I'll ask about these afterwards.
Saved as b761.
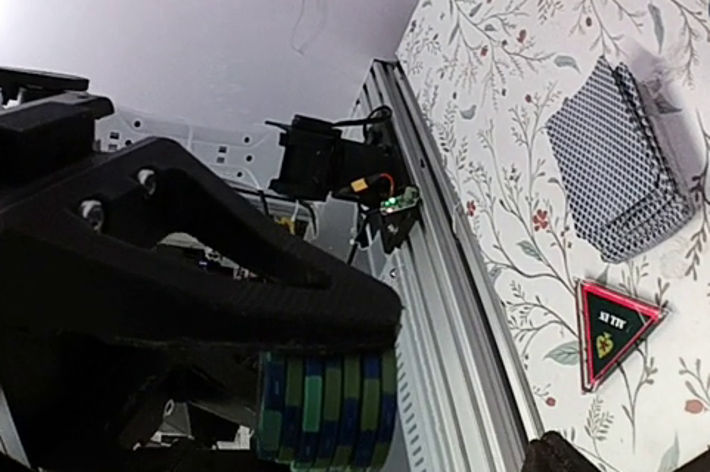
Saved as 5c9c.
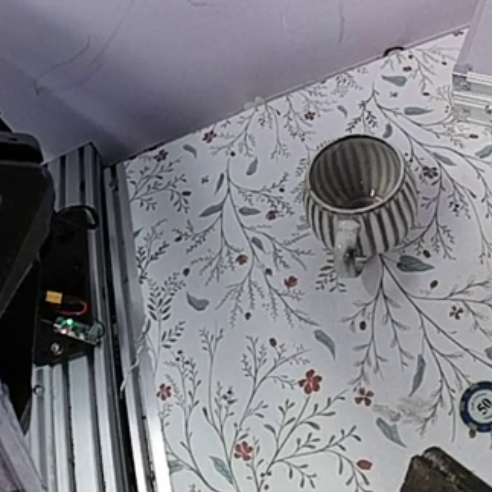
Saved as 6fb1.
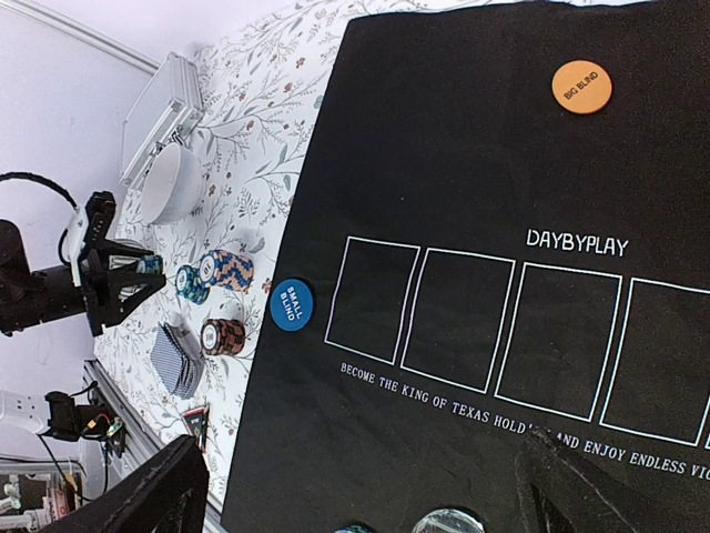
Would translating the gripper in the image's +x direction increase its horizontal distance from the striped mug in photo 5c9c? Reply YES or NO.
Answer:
NO
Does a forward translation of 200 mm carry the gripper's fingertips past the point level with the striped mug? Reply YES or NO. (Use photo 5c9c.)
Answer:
NO
